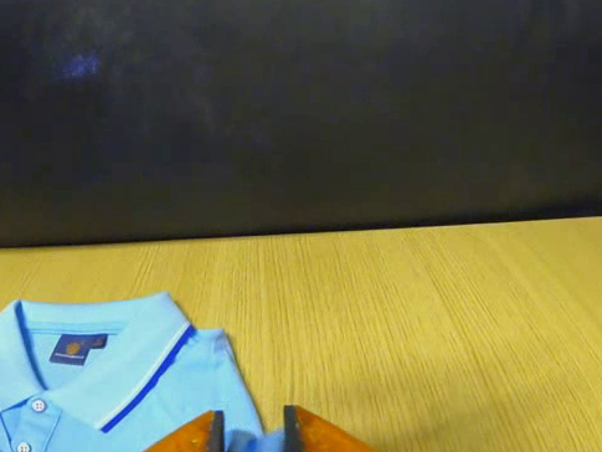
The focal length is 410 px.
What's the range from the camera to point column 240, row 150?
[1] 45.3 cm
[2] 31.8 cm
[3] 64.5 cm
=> 2
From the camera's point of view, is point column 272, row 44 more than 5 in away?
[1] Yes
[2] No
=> 1
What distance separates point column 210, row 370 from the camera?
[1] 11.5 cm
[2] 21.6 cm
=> 2
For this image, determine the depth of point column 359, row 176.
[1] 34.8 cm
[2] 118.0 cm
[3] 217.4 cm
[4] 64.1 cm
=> 1
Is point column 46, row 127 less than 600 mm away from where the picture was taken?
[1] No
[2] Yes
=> 2
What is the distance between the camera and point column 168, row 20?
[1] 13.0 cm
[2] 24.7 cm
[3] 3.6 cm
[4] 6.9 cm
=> 2
